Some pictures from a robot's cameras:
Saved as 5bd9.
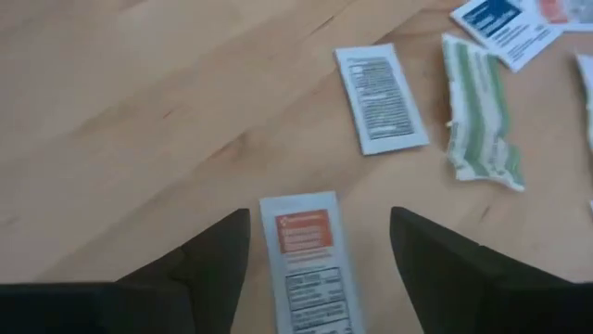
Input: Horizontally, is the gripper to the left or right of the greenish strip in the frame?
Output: Left
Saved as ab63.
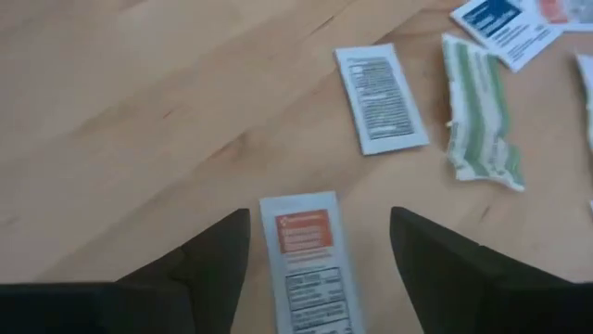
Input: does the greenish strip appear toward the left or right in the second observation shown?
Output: Right
